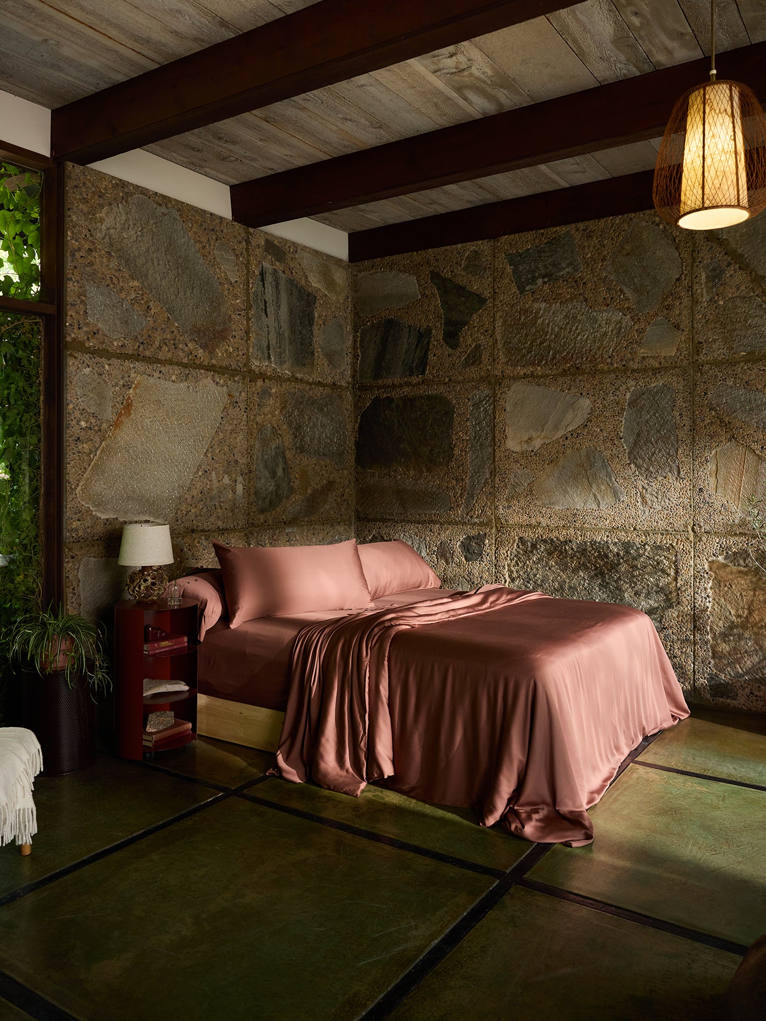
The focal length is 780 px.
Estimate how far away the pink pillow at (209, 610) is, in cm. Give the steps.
Endpoints: (180, 577), (213, 625)
Actual size: about 29.6 cm
Apparent size = sqrt((213 - 180)^2 + (625 - 577)^2) = 58 px
Depth = focal length * actual size / apparent size = 780 * 29.6 / 58 = 398.1 cm
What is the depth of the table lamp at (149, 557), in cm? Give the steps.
Endpoints: (145, 523), (145, 601)
Actual size: about 37.4 cm
Apparent size = 601 - 523 = 78 px
Depth = focal length * actual size / apparent size = 780 * 37.4 / 78 = 374.0 cm
